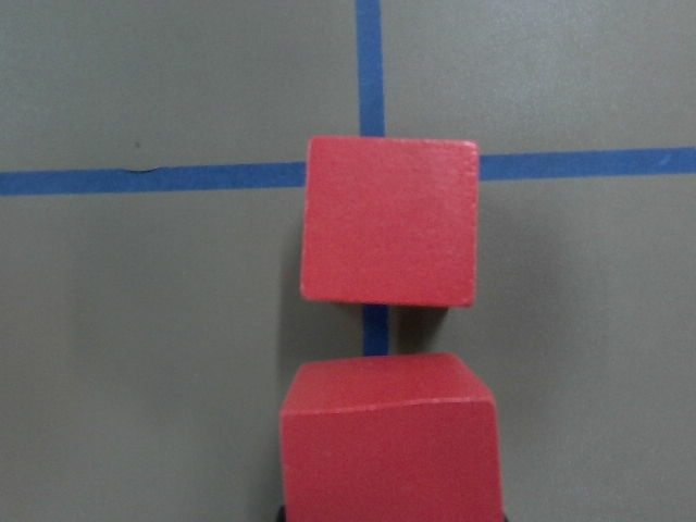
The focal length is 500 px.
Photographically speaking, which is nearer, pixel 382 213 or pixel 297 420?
pixel 297 420

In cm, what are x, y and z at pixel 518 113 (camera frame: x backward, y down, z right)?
(-19.6, -5.7, 6.7)

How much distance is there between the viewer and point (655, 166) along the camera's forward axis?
0.191 m

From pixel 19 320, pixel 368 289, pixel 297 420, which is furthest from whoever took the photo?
pixel 19 320

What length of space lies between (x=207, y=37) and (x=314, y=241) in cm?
11.6

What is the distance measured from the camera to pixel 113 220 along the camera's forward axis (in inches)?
8.17

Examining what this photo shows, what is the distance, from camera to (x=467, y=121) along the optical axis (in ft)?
0.649

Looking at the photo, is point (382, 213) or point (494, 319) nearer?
point (382, 213)

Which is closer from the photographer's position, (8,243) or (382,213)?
(382,213)

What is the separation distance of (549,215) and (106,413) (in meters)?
0.192

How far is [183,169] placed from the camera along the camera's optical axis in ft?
0.678

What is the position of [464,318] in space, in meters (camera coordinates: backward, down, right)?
(-0.192, 0.023, 0.045)

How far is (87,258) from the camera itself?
207mm

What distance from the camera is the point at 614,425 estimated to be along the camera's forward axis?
0.607ft

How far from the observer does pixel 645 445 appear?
183 millimetres

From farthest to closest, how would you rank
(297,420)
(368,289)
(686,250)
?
(686,250), (368,289), (297,420)

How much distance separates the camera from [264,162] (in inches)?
8.02

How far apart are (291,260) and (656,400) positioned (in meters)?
0.146

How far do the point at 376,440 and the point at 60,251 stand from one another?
161 millimetres

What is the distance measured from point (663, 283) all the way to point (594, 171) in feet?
0.161

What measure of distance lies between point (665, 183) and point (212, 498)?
8.35 inches

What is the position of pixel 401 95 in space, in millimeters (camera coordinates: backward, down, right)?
(-201, -66, 21)

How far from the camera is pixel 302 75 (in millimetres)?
205
